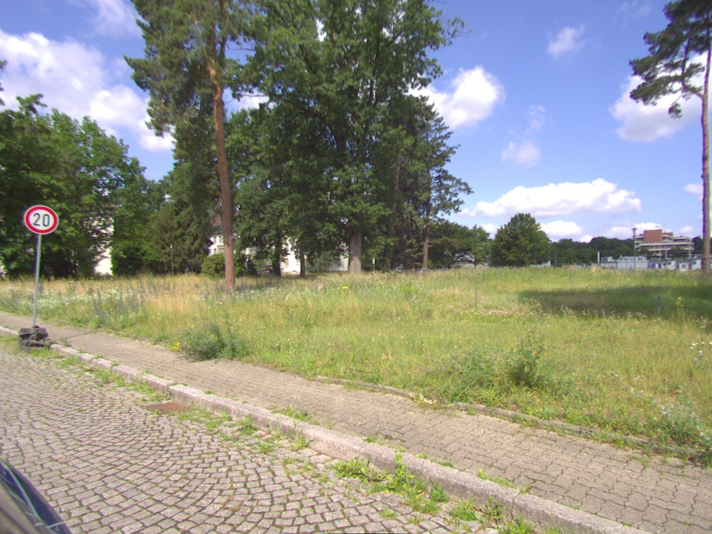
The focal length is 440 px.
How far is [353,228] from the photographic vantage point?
3484cm

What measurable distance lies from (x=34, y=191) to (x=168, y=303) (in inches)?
1119

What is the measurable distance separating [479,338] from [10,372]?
320 inches

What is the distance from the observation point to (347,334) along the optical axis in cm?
971

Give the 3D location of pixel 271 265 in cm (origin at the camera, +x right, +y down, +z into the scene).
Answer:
(-1223, -16, 6519)

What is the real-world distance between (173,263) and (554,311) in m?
70.3

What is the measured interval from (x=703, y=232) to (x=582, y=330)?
31881 mm

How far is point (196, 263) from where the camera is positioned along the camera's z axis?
74.1 meters

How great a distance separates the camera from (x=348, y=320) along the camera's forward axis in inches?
470

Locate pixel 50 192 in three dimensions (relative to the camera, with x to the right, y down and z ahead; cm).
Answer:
(-2327, -551, 3474)

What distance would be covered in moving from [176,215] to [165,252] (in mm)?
7553

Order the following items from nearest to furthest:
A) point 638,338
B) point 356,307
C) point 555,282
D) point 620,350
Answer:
point 620,350 → point 638,338 → point 356,307 → point 555,282

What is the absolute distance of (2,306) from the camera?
64.1 feet

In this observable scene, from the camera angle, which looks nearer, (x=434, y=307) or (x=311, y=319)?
(x=311, y=319)

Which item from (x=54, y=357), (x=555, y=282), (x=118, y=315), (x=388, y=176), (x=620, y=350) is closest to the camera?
(x=620, y=350)

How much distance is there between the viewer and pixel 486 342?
7.97 meters

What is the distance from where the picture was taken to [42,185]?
33.9 metres

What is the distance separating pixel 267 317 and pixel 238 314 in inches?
41.0

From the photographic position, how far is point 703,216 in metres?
32.0

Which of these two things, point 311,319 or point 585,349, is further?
point 311,319

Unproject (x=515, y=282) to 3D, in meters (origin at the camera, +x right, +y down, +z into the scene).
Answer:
(10.22, 0.95, 28.09)

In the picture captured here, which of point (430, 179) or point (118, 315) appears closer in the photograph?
point (118, 315)

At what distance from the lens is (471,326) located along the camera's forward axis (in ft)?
35.5
